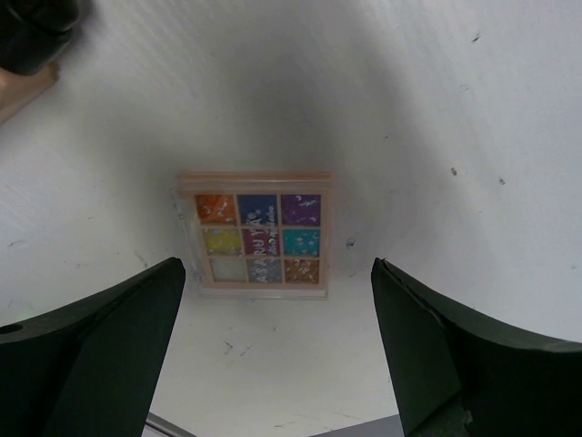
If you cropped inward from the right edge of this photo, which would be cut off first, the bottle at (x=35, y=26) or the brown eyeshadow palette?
the brown eyeshadow palette
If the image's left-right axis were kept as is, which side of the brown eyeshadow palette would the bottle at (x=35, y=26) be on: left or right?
left
